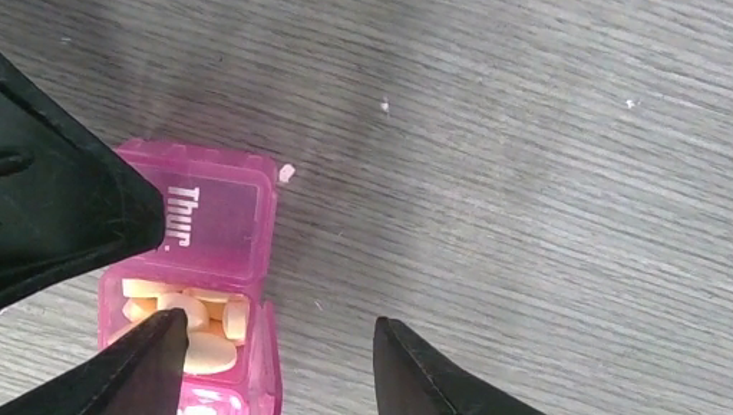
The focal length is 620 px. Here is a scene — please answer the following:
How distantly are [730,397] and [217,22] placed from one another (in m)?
0.169

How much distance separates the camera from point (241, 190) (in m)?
0.133

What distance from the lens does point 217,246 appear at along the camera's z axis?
0.136 meters

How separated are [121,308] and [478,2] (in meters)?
0.108

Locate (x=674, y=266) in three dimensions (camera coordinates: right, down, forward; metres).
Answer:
(0.077, 0.015, 0.167)

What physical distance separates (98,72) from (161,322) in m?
0.062

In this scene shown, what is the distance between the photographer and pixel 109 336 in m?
0.142

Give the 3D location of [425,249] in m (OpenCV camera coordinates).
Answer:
(0.015, 0.011, 0.163)

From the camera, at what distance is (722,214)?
0.163m

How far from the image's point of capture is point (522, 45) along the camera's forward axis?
0.485ft

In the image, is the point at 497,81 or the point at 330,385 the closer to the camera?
the point at 497,81

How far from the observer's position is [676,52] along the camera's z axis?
15.0cm

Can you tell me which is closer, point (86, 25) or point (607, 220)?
point (86, 25)

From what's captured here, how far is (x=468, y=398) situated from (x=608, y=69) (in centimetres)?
9.1

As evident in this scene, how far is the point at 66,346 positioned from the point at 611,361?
6.05 inches

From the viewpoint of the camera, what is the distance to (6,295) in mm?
99

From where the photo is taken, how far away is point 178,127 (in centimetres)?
14.9

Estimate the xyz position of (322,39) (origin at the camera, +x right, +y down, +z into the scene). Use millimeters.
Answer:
(-11, -38, 145)

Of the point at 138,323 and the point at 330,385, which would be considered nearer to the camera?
the point at 138,323

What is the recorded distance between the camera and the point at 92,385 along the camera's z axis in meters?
0.091

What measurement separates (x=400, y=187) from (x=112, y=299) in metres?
0.075
